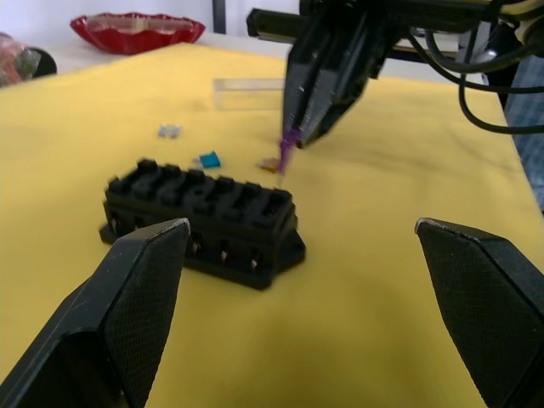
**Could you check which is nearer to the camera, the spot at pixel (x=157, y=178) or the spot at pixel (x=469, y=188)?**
The spot at pixel (x=157, y=178)

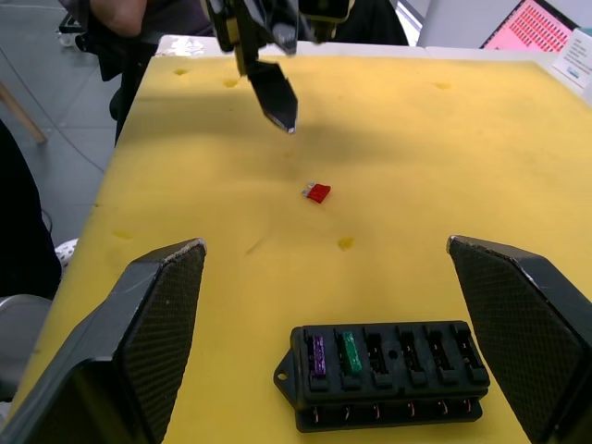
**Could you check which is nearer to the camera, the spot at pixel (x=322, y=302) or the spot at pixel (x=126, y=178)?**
The spot at pixel (x=322, y=302)

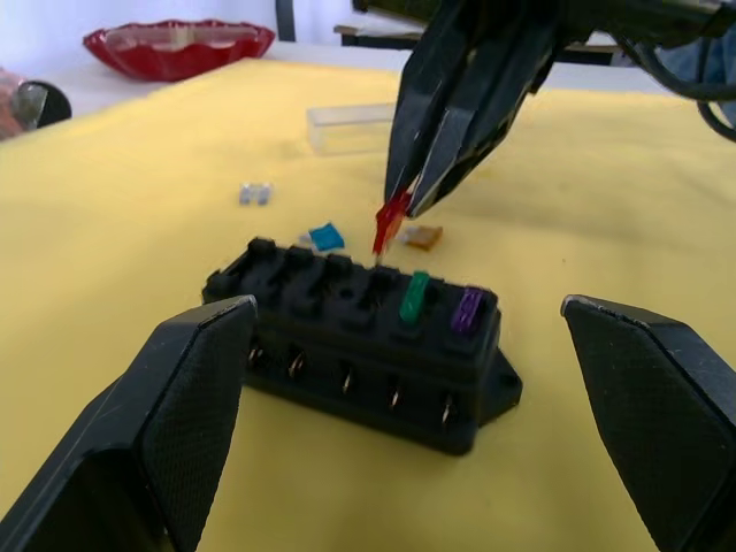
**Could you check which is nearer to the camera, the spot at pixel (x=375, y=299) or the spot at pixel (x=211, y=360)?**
The spot at pixel (x=211, y=360)

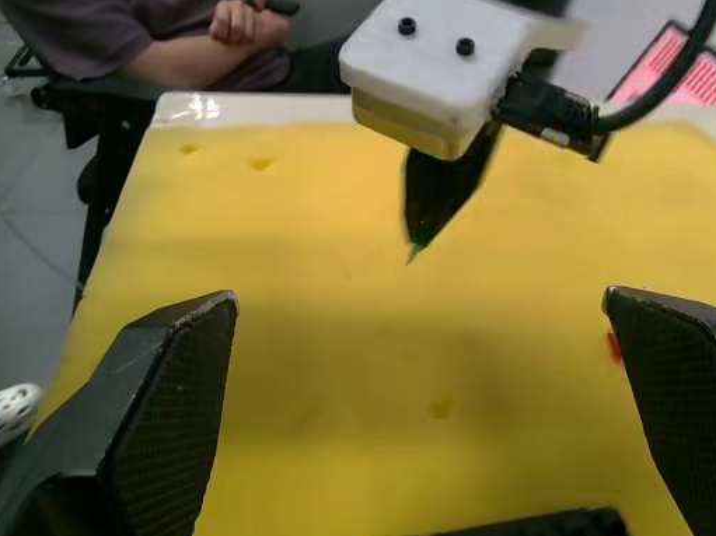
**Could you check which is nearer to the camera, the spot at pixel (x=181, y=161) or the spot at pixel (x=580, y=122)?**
The spot at pixel (x=580, y=122)

